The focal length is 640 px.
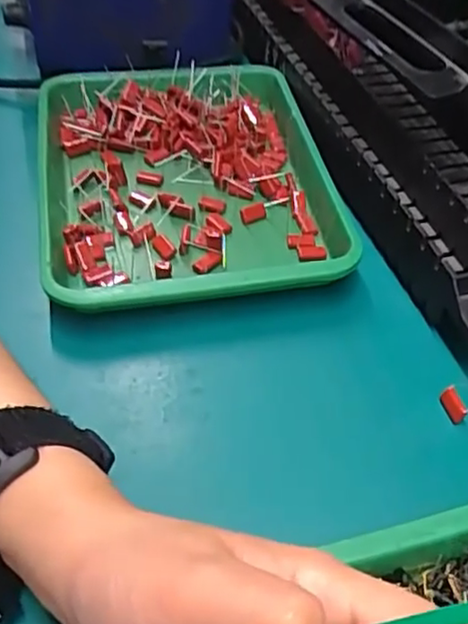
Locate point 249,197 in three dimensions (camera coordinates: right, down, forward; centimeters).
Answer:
(1.0, -6.8, 39.1)

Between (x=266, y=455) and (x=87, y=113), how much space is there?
264 millimetres

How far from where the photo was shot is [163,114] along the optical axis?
0.423m

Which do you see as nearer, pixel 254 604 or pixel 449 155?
pixel 254 604

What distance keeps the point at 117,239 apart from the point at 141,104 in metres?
0.105

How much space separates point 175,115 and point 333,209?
0.131 m

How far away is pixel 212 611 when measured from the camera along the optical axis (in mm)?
133

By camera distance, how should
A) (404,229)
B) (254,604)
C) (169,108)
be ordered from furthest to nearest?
(169,108) > (404,229) > (254,604)

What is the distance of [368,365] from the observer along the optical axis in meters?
0.314

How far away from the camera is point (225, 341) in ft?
1.073

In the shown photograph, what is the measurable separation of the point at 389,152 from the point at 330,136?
3.9 centimetres

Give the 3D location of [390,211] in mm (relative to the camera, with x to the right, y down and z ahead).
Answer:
(86, -55, 350)

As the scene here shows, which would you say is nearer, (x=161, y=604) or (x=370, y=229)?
(x=161, y=604)

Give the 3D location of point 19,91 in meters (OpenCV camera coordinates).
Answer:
(-0.148, -0.151, 0.465)

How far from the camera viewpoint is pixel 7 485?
0.195 m

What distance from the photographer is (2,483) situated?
0.196 metres

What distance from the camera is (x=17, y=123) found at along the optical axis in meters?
0.455

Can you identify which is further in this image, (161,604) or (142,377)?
(142,377)

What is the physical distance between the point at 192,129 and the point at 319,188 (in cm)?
10.1

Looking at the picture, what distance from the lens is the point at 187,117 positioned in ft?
1.409

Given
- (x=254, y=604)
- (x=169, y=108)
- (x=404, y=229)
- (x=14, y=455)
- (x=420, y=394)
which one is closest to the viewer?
(x=254, y=604)

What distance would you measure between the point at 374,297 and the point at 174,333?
0.365ft

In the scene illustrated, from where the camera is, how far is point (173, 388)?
0.304 meters
